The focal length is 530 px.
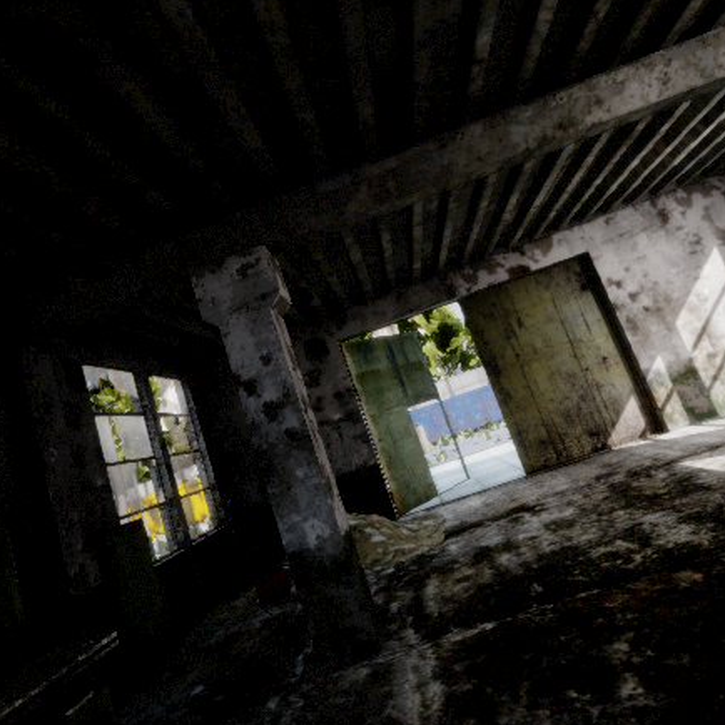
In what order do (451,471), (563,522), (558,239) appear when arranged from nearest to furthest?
(563,522) → (558,239) → (451,471)

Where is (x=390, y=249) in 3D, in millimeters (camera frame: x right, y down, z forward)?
(442, -1857, 8678)

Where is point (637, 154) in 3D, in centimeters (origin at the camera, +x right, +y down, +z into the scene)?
(424, -323, 830)

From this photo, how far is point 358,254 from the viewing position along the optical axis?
330 inches

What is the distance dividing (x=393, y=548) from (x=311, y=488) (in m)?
3.68

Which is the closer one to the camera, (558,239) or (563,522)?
(563,522)

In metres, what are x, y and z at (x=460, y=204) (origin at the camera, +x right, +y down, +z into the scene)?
(1.51, -2.46, 8.24)

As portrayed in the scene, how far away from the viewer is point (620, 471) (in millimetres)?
8750

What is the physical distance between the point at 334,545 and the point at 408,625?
1149mm

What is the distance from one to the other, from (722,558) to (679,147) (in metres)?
7.18

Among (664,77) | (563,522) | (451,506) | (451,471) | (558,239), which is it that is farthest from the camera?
(451,471)

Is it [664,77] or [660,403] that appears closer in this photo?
[664,77]

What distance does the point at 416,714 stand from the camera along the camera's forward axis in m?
3.70

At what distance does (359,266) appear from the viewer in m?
9.00

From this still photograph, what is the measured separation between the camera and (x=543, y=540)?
654 cm

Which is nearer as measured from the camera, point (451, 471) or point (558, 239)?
point (558, 239)

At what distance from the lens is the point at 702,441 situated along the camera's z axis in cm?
893

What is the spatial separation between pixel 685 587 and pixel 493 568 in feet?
7.24

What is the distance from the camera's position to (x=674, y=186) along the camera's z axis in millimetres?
11082

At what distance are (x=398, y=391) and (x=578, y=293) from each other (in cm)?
444

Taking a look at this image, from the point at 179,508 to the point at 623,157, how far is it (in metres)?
9.33

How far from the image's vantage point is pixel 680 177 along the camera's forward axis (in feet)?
35.7

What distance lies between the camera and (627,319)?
36.0 ft
